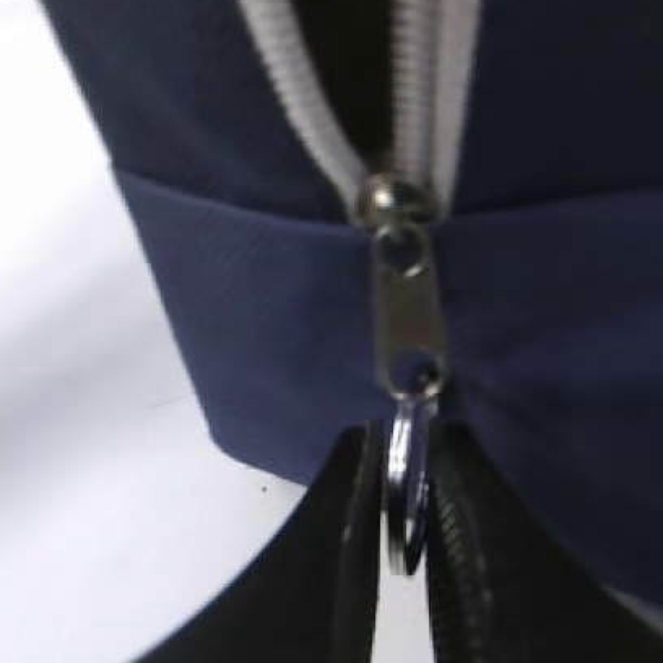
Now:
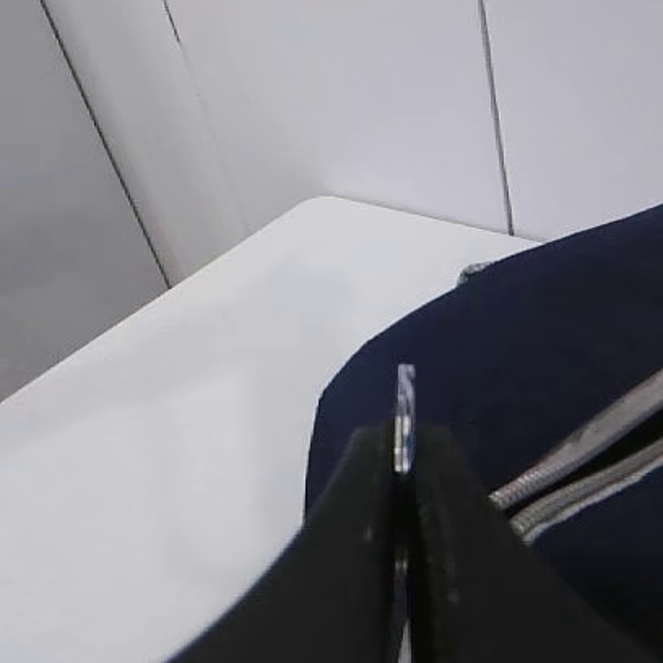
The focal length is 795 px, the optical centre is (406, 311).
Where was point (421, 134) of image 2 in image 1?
out of view
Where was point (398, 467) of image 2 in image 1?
on the gripper
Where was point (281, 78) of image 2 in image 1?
out of view
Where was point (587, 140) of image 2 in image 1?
out of view
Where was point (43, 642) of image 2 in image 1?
out of view
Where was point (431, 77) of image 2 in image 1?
out of view
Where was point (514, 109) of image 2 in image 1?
out of view
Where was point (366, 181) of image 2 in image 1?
out of view
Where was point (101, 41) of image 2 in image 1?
out of view
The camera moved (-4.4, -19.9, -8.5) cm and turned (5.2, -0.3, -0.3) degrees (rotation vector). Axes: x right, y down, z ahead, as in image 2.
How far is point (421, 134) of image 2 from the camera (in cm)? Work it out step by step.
In image 1: out of view, so can't triangulate
Estimated depth ≈ 73.0 cm
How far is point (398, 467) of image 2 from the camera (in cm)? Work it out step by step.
In image 1: it moves with the camera, so can't triangulate
Estimated depth ≈ 10.3 cm
